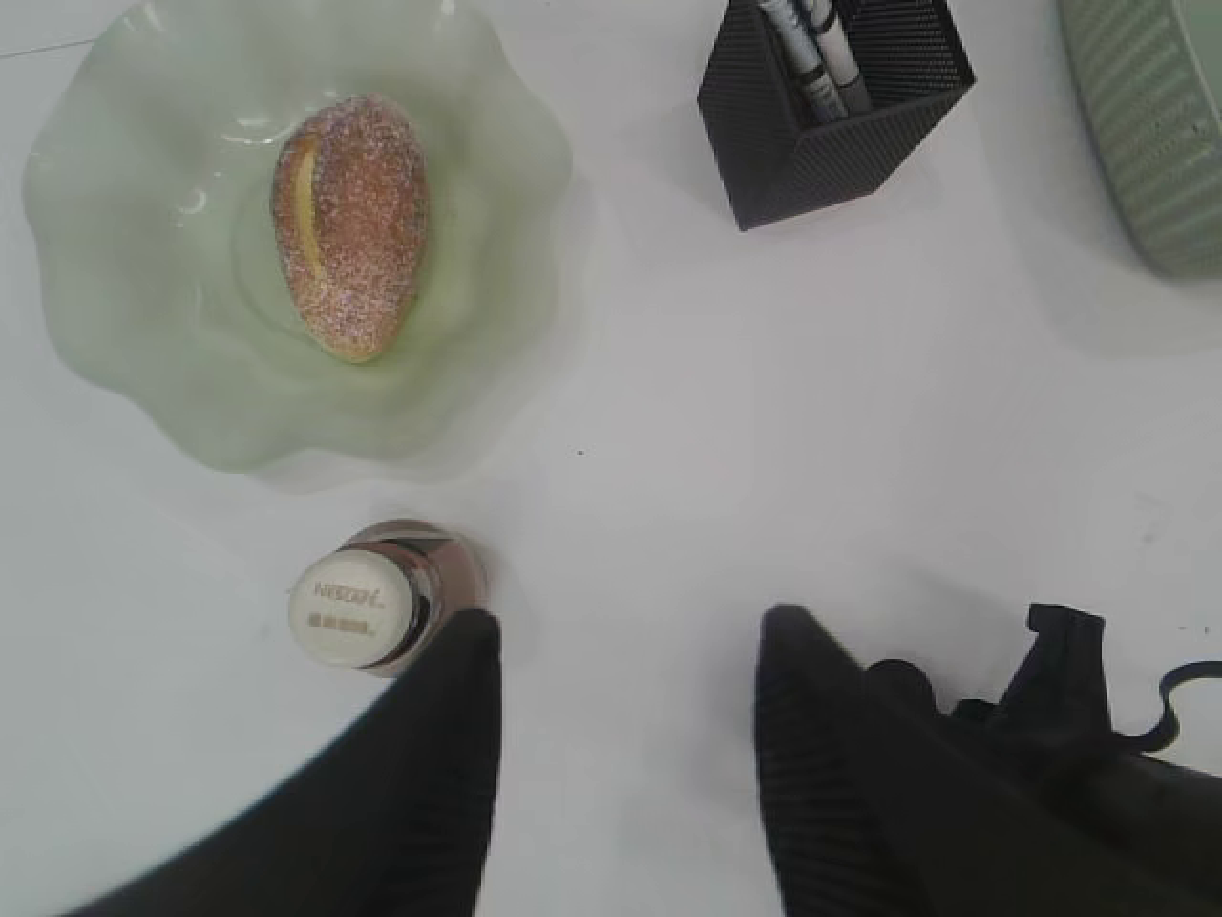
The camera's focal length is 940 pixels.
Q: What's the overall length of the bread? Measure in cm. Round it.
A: 11 cm
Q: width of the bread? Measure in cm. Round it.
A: 6 cm
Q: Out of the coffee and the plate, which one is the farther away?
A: the plate
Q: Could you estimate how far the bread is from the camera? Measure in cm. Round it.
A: 38 cm
